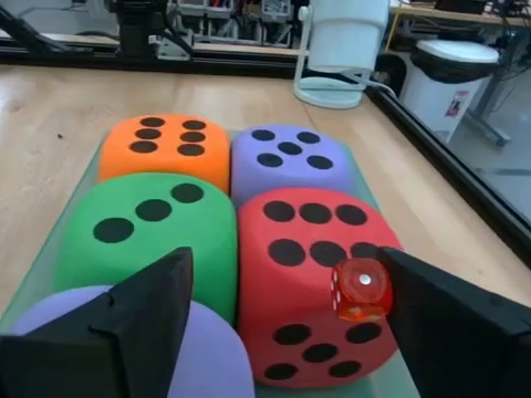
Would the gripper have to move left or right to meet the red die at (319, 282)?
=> right
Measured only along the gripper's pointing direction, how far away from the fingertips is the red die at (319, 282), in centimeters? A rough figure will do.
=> about 3 centimeters
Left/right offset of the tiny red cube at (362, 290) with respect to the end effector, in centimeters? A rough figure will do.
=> 2 centimeters right
